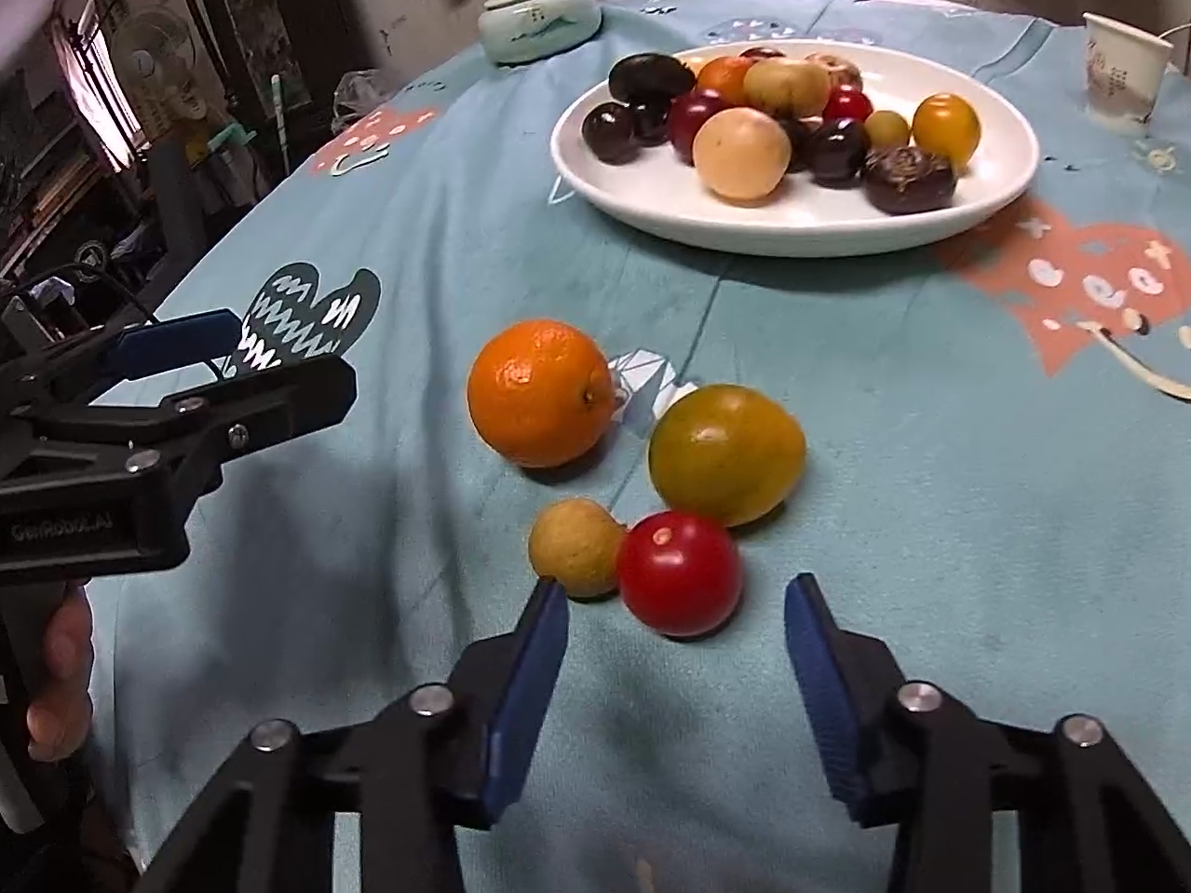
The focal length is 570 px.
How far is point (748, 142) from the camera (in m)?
0.22
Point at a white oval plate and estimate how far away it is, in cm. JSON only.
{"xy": [778, 227], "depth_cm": 18.9}
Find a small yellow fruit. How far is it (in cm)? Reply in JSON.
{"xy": [577, 548], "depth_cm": 14.5}
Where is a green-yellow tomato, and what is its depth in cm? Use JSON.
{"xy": [724, 453], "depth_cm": 14.3}
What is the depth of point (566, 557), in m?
0.14
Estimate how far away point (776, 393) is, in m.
0.19
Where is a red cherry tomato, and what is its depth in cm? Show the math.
Location: (680, 574)
Edges: (615, 562), (744, 590)
Span in pixels = √((744 − 615)² + (590 − 562)²) = 132 px
True span ≈ 3.2 cm
Distance = focal length × true span / span in pixels = 570 × 3.2 / 132 = 13.8 cm
